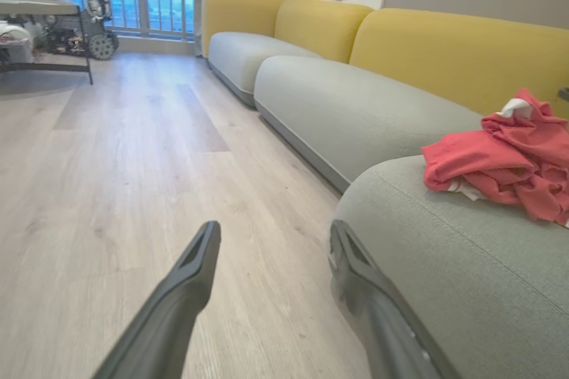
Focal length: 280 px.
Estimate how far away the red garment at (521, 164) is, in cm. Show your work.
Real size ≈ 15.1 cm
Edge pixels: (510, 204), (541, 102)
Apparent size = √((541 − 510)² + (204 − 102)²) = 107 px
Distance = focal length × real size / apparent size = 280 × 15.1 / 107 = 39.5 cm
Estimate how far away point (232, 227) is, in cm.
83.8
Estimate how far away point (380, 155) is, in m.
0.80
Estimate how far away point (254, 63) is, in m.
1.65
